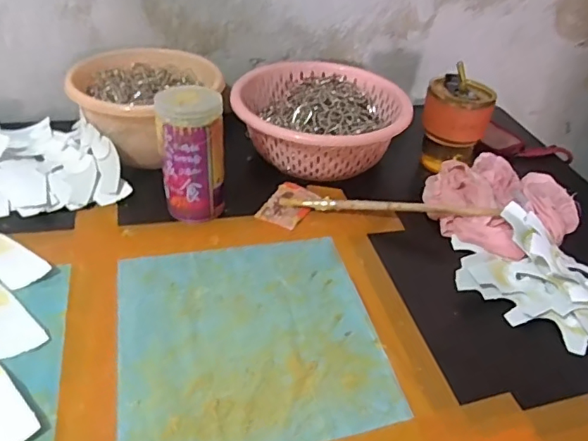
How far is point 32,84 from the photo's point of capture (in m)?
0.70

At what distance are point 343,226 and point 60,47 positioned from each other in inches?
16.81

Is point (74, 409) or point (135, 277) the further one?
point (135, 277)

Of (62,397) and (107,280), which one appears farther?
(107,280)

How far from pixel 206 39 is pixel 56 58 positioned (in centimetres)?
19.0

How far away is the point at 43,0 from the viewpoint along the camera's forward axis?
2.140 feet

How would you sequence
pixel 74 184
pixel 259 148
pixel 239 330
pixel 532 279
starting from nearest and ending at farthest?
pixel 239 330, pixel 532 279, pixel 74 184, pixel 259 148

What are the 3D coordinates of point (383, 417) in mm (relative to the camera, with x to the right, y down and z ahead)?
(70, 154, 406)

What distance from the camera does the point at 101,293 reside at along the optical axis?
0.49 metres

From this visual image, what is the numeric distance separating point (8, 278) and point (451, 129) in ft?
1.66

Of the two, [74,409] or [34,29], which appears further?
[34,29]

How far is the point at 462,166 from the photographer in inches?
24.67

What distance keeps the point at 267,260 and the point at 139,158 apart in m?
0.20

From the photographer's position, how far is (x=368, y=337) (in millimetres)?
468

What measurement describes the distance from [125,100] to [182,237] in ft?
0.62

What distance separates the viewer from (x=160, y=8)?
2.250 ft

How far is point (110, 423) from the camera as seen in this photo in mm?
402

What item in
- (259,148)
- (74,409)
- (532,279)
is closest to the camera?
(74,409)

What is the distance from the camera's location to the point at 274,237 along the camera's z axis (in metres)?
0.57

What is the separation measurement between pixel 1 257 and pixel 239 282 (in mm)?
227

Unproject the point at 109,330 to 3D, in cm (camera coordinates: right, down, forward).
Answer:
(-15.8, 9.5, 46.3)

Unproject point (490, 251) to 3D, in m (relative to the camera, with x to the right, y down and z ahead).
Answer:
(0.214, 0.034, 0.558)

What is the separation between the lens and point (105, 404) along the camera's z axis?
1.355 feet
